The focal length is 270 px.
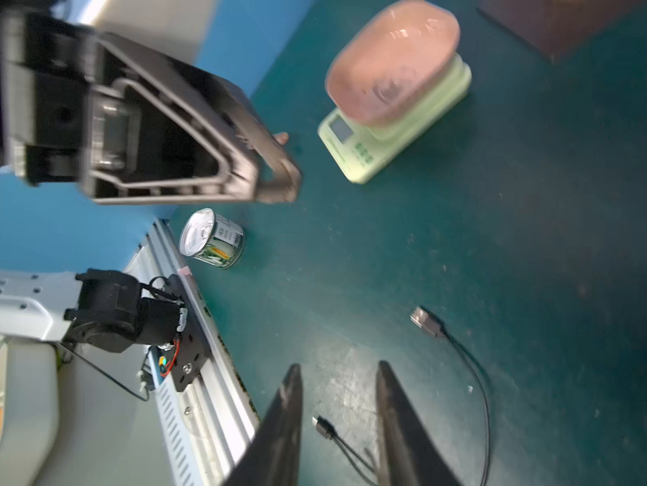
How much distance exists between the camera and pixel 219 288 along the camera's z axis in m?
0.454

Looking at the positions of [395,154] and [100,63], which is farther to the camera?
[395,154]

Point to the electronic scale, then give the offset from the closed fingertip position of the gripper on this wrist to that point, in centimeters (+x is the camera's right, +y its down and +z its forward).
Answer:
(375, 146), offset (6.2, -16.1, 24.3)

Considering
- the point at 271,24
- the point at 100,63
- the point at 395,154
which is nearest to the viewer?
the point at 100,63

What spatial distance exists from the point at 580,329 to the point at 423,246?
0.133 meters

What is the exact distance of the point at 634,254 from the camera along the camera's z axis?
7.52 inches

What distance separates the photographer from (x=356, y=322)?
29.7 cm

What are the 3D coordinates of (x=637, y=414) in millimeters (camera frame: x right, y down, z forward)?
(198, 101, 170)

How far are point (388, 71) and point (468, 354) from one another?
32.1cm

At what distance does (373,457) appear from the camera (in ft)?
0.809

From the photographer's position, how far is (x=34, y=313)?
0.316 m

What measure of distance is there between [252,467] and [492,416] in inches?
8.58

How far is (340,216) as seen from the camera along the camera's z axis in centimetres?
36.0

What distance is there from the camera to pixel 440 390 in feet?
0.766

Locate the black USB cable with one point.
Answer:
[428, 321]

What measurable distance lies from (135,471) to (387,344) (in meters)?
0.417

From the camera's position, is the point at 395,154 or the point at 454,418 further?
the point at 395,154

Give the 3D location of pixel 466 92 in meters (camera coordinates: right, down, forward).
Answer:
(0.172, -0.168, 0.312)

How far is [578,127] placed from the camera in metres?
0.236
